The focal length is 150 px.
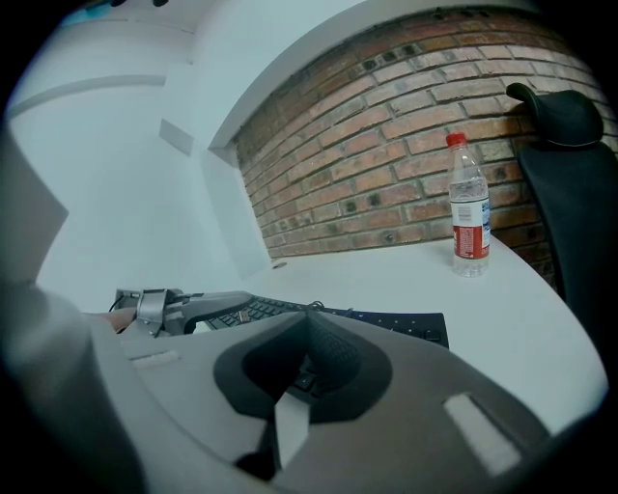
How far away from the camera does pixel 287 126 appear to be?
0.498m

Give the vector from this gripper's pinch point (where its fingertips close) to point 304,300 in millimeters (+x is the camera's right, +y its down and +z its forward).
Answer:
(-3, 75, 213)

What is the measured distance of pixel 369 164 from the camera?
1.289ft

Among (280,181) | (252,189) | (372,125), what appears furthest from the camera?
(252,189)

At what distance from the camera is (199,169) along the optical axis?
1.977 ft

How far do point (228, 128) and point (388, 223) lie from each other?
0.815 meters

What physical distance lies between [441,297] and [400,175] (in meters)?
0.339

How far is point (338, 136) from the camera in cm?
41.1

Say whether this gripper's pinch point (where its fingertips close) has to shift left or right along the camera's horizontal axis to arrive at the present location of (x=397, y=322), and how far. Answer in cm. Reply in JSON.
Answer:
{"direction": "right", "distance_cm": 11.2}

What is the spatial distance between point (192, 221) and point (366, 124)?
0.882 metres

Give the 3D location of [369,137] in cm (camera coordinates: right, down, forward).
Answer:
(18.1, -32.2, 36.3)

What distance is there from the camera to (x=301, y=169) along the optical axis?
529 millimetres

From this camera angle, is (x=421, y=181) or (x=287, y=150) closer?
(x=421, y=181)

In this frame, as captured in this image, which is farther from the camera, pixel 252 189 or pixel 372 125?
pixel 252 189

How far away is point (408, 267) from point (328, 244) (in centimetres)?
32.3

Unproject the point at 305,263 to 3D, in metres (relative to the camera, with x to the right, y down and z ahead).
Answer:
(-0.014, 0.074, 0.555)

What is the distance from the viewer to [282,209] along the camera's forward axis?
0.655 m

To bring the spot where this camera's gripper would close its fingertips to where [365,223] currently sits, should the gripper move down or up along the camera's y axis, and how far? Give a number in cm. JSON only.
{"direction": "up", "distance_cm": 12.3}

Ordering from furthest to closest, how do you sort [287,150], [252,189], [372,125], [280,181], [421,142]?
1. [252,189]
2. [280,181]
3. [287,150]
4. [372,125]
5. [421,142]

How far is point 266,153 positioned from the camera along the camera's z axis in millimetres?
603

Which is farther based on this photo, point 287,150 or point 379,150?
point 287,150

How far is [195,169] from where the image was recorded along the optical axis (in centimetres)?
62.3

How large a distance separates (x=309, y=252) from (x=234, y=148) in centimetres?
75.7

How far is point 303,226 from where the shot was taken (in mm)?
614

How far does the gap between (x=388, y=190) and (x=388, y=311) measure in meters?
0.343

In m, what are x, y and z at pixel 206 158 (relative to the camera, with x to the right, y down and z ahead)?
(-0.546, -0.456, 0.613)

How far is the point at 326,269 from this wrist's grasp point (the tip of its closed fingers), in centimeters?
34.0
